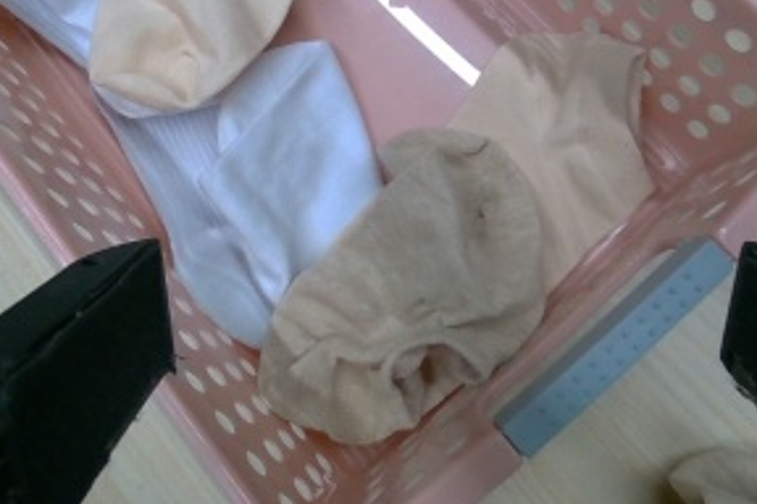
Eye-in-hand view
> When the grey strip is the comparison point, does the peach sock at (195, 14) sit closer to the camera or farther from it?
farther
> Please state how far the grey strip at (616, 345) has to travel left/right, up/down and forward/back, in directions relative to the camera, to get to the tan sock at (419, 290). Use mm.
left 51, up 10, forward 46
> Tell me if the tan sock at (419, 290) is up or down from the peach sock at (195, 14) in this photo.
down
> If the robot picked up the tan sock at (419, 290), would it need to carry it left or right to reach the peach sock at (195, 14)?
left
